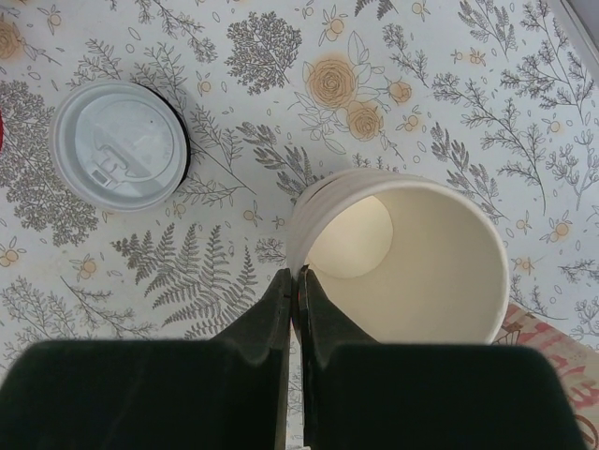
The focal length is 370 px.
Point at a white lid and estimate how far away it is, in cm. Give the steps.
Pixel: (119, 152)
Edges: (50, 146), (186, 146)
Apparent size = 186 - 50 = 136 px
True size ~ 9.2 cm
Distance = focal length * true size / apparent size = 370 * 9.2 / 136 = 25.0 cm
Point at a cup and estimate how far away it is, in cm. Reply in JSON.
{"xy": [402, 252], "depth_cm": 20.5}
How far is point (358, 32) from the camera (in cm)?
29.2
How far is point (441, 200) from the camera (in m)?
0.154
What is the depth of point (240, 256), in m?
0.315
